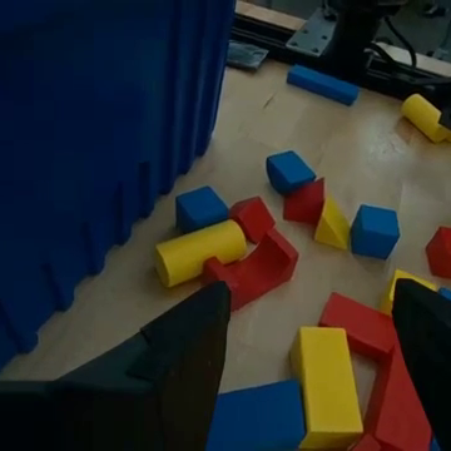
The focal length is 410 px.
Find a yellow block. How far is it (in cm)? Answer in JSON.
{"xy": [320, 351], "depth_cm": 23.8}
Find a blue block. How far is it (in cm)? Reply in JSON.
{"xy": [306, 79], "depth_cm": 51.1}
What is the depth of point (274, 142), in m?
0.429
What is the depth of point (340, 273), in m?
0.321
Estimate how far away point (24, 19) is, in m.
0.119
